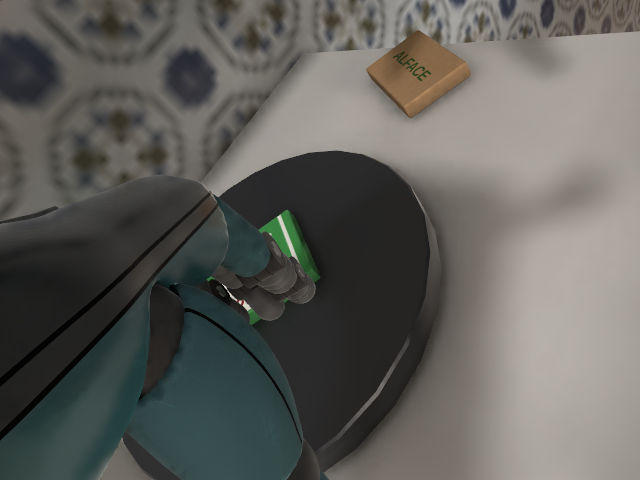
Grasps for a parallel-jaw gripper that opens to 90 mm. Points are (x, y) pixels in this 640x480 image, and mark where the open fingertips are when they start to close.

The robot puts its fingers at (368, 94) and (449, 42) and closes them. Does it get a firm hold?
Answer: Yes

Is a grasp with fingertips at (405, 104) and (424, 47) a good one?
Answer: No

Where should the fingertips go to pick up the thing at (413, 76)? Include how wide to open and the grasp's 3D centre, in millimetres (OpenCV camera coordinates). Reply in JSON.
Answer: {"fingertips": [[377, 103], [455, 46]], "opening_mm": 82, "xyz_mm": [84, -146, 432]}

